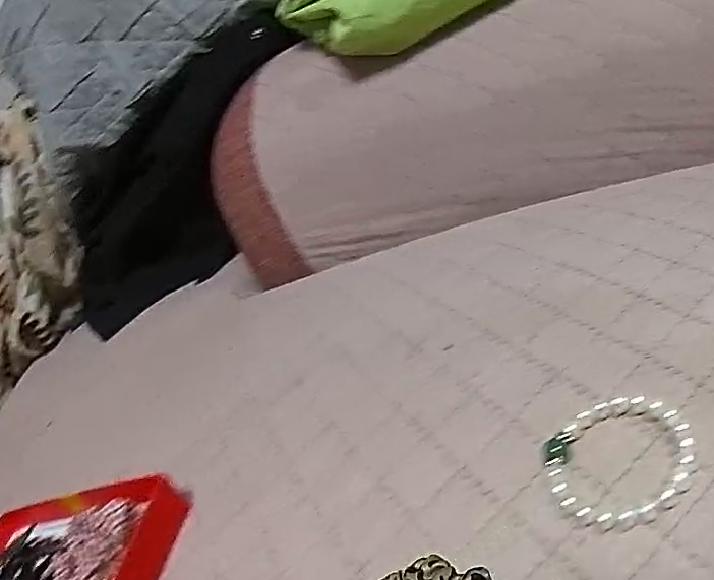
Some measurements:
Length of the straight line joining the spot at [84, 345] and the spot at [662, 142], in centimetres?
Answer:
72.4
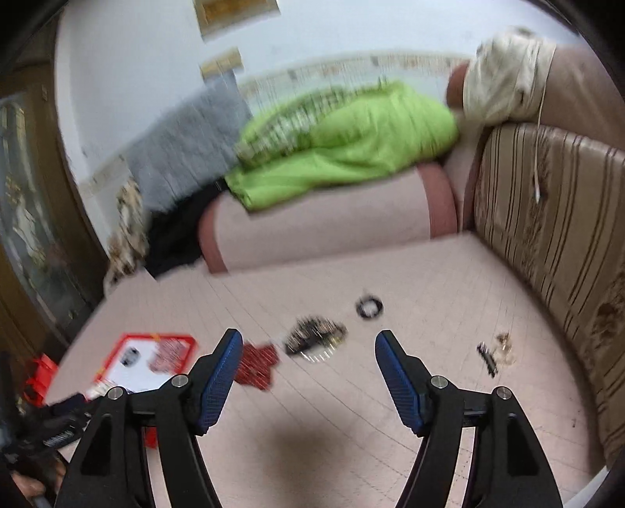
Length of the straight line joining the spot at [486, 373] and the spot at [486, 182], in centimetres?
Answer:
47.8
